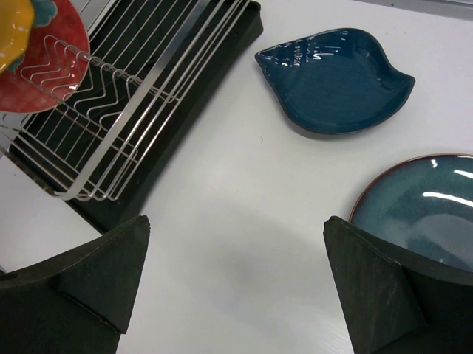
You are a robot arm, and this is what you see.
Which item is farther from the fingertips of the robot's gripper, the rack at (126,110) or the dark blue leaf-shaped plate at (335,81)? The dark blue leaf-shaped plate.
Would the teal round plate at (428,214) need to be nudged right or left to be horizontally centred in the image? Left.
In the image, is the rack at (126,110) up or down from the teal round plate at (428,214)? Up.
